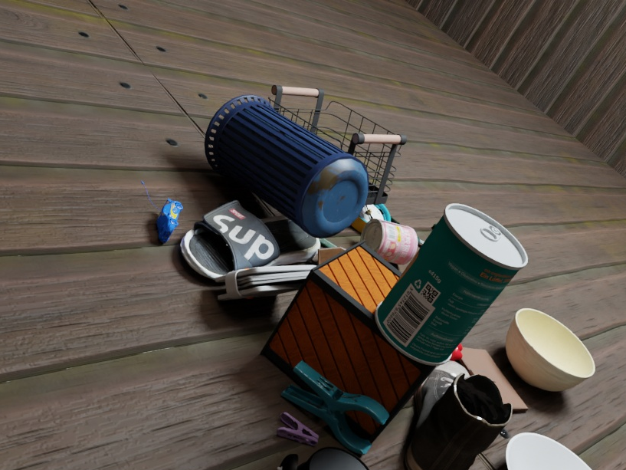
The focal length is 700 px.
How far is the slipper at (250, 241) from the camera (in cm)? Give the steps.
Opposite edges: (189, 265), (317, 237)
Real size parallel to the image plane ≈ 18.6 cm
Size in the image = √((317 - 189)² + (265 - 237)²) = 131 px
Distance from the camera = focal length · real size / size in the image = 700 · 18.6 / 131 = 99.4 cm
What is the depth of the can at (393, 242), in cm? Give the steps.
Opposite edges: (361, 232), (417, 251)
Real size parallel to the image plane ≈ 10.0 cm
Size in the image = √((417 - 361)² + (251 - 232)²) = 59 px
Distance from the camera = focal length · real size / size in the image = 700 · 10.0 / 59 = 118.6 cm
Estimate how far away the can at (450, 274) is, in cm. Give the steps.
Opposite edges: (498, 222), (394, 347)
Real size parallel to the image plane ≈ 17.4 cm
Size in the image = √((498 - 394)² + (347 - 222)²) = 163 px
Distance from the camera = focal length · real size / size in the image = 700 · 17.4 / 163 = 74.7 cm
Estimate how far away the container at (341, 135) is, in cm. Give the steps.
Opposite edges: (269, 99), (396, 169)
Real size parallel to the image plane ≈ 24.8 cm
Size in the image = √((396 - 269)² + (169 - 99)²) = 145 px
Distance from the camera = focal length · real size / size in the image = 700 · 24.8 / 145 = 119.7 cm
